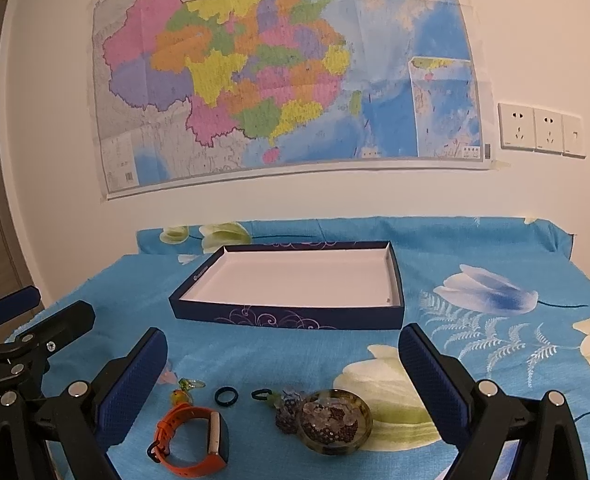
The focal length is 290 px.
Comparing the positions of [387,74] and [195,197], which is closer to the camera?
[387,74]

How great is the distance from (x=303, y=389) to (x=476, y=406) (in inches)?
8.05

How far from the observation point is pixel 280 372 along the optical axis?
26.0 cm

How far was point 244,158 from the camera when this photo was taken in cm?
55.5

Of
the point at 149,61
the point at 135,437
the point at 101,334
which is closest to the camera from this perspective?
the point at 135,437

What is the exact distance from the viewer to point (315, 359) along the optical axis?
0.894ft

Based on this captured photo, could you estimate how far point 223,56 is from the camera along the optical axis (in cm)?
48.0

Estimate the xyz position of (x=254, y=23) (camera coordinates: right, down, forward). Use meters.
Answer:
(-0.073, -0.431, 0.440)

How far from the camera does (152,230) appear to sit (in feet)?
2.161

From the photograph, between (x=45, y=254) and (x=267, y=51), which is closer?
(x=267, y=51)

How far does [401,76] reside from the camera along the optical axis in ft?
1.404

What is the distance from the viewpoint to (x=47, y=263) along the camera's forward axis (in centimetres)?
91.2

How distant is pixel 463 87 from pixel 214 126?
1.643 feet

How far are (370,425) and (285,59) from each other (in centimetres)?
56.2

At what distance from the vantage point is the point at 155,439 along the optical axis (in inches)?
6.68

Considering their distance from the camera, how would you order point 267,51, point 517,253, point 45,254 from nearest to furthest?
point 517,253
point 267,51
point 45,254

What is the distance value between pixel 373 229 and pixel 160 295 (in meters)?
0.395

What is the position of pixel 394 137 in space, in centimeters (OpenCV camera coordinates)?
(18.3, -18.7, 47.5)

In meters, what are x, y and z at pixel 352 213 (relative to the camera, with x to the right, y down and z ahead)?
(0.111, -0.052, 0.545)

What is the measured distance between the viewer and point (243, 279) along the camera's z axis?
450mm

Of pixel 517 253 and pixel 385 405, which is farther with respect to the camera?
pixel 517 253

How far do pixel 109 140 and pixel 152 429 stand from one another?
71.4 cm

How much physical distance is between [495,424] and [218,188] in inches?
23.87
